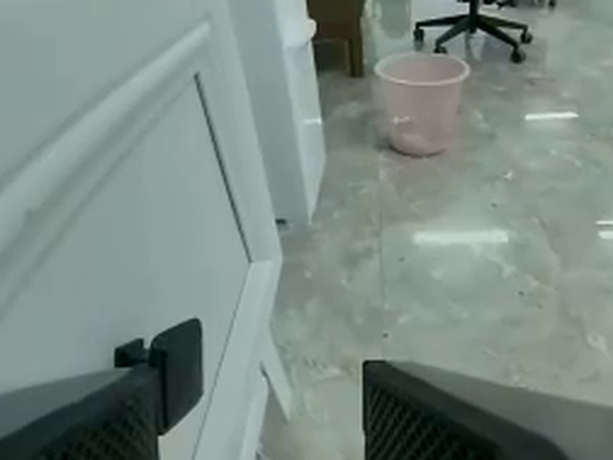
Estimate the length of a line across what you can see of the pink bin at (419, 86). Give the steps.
True size ≈ 22.6 cm
Edges: (380, 103), (458, 103)
Size in the image = 458 − 380 = 78 px
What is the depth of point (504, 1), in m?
2.533
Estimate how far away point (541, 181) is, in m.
0.893
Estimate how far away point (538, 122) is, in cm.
111.9
